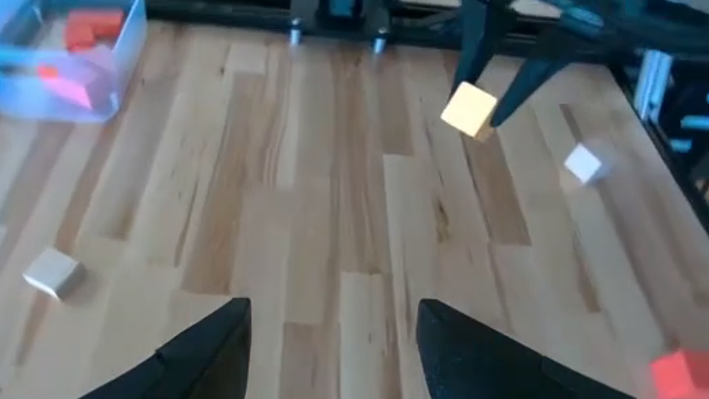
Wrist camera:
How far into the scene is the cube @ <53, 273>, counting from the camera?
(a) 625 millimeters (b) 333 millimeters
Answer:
(b) 333 millimeters
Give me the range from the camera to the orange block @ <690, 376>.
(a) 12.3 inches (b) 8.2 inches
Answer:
(a) 12.3 inches
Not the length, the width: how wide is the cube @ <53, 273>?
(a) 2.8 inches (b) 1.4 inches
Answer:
(b) 1.4 inches
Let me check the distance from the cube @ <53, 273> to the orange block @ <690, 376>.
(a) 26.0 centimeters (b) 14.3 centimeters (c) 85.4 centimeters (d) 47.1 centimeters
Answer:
(d) 47.1 centimeters
